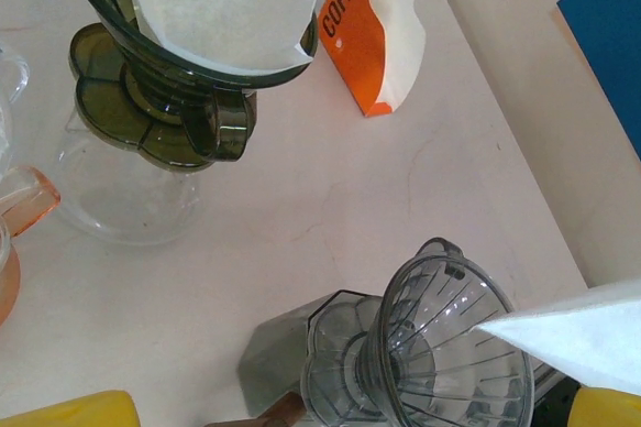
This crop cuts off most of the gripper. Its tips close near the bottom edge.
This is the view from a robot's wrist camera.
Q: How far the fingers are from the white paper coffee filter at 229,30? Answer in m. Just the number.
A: 0.146
